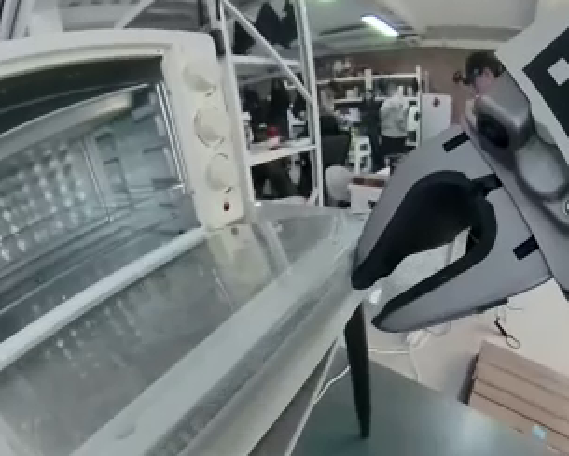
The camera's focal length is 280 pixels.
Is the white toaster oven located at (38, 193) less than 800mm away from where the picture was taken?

Yes.

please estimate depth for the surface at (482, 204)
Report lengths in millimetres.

Approx. 140mm.

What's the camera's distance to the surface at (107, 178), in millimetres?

Approx. 443mm.

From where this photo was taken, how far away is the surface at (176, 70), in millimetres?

Approx. 309mm.

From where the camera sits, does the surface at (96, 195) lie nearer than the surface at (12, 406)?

No.

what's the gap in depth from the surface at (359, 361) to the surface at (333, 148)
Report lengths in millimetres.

Approx. 1892mm.

